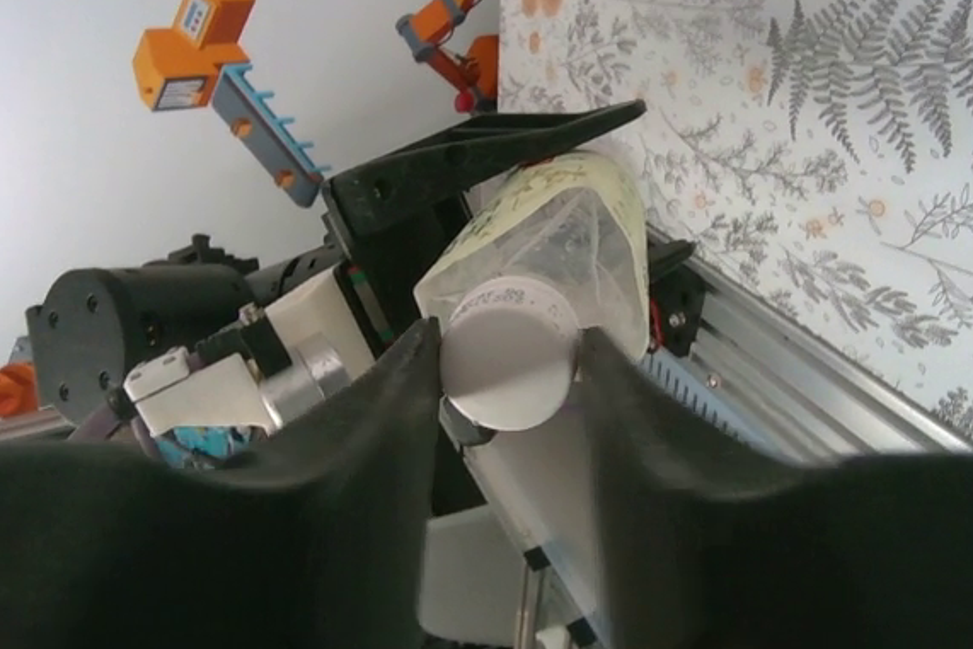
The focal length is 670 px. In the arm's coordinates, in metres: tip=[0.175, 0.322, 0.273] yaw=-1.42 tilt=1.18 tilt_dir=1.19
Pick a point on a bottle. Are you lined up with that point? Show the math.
Bottle: at (546, 266)
Spot straight below the gripper: right of the image
Error right in the image ≈ -0.016 m
Error up in the image ≈ 0.007 m
Image right, in the arm's axes = (cos(yaw), sin(yaw)) = (cos(-1.42), sin(-1.42)) = (0.150, -0.989)
Image up, in the arm's axes = (-sin(yaw), cos(yaw)) = (0.989, 0.150)
Move = error right × image right + error up × image up = -0.016 × (0.150, -0.989) + 0.007 × (0.989, 0.150) = (0.005, 0.017) m
New position = tip + move = (0.175, 0.322) + (0.005, 0.017) = (0.180, 0.339) m
Length of the move = √(0.005² + 0.017²) = 0.018 m
Lined up (within 0.02 m)? 0.018 < 0.02, so yes
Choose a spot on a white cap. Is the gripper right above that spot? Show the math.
White cap: at (512, 334)
Spot straight below the gripper: right of the image
Error right in the image ≈ 0.010 m (as if seen from straight overhead; perspective puts the point's pixel left of the landing spot)
Error up in the image ≈ 0.006 m
Image right, in the arm's axes = (cos(yaw), sin(yaw)) = (cos(-1.42), sin(-1.42)) = (0.150, -0.989)
Image up, in the arm's axes = (-sin(yaw), cos(yaw)) = (0.989, 0.150)
Move = error right × image right + error up × image up = 0.010 × (0.150, -0.989) + 0.006 × (0.989, 0.150) = (0.007, -0.009) m
New position = tip + move = (0.175, 0.322) + (0.007, -0.009) = (0.182, 0.313) m
Length of the move = √(0.007² + (-0.009)²) = 0.011 m
Lined up (within 0.02 m)? 0.011 < 0.02, so yes
